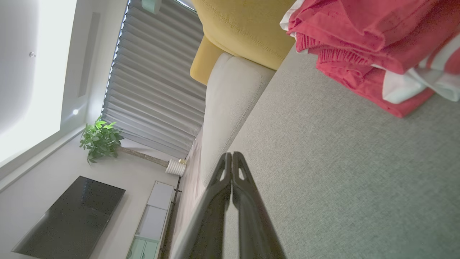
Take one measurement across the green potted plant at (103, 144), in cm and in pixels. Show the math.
Real size ≈ 66.6 cm
Edges: (93, 124), (110, 156)
Size in pixels = √((110 - 93)² + (156 - 124)²) = 36 px
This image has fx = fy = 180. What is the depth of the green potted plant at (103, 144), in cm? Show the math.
Depth = focal length · real size / size in pixels = 180 · 66.6 / 36 = 333.0 cm
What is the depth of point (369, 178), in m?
0.143
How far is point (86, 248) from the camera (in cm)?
206.1
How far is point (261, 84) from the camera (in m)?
0.615
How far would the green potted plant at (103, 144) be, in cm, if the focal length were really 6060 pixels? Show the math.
Depth = focal length · real size / size in pixels = 6060 · 66.6 / 36 = 11211.0 cm
